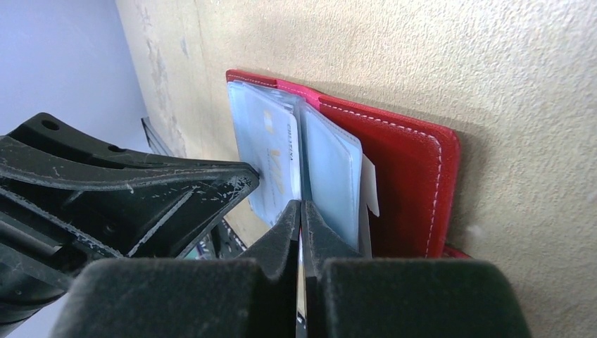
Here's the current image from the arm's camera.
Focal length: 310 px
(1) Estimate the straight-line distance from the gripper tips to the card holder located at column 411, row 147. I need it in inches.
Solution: Distance is 2.7 inches.
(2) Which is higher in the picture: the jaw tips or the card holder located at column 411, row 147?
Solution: The card holder located at column 411, row 147 is higher in the picture.
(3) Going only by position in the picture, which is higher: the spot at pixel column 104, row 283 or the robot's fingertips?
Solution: The robot's fingertips are higher in the picture.
